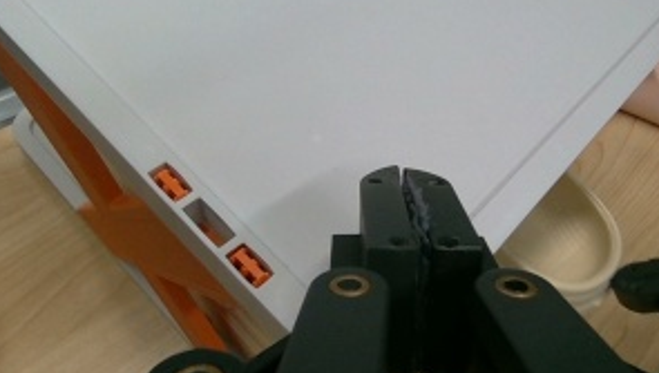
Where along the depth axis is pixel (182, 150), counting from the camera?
0.117 meters

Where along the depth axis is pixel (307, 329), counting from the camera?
0.064 meters

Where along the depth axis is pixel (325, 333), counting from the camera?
0.063 meters

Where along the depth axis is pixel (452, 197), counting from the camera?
0.092 meters

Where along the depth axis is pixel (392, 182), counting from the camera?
0.099 meters

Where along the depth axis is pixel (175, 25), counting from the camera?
0.137 meters

